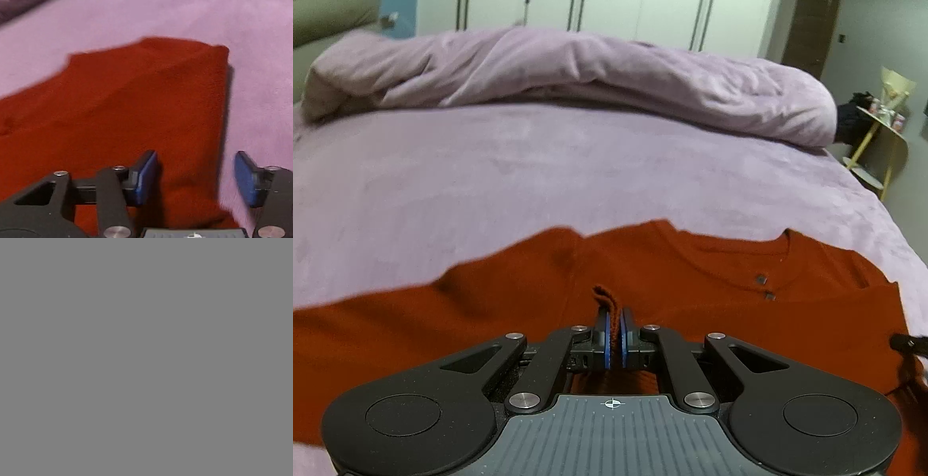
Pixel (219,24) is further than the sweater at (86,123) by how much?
Around 0.05 m, I think.
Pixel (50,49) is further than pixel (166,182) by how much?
Around 0.26 m, I think.
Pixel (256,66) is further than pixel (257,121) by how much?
Around 0.03 m, I think.
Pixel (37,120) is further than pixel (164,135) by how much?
Around 0.09 m, I think.
